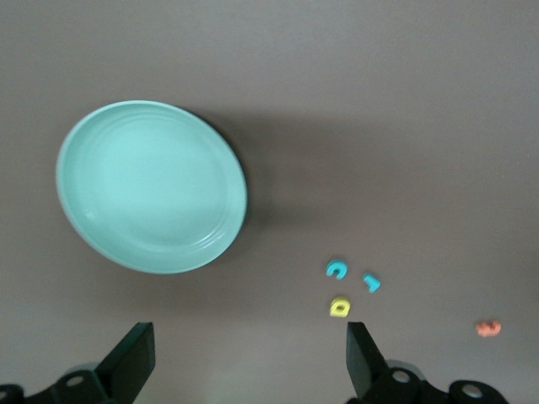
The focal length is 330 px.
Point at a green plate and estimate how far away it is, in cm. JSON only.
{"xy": [152, 186], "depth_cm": 36.7}
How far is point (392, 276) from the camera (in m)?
0.426
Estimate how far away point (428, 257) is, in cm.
41.5
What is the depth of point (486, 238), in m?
0.405
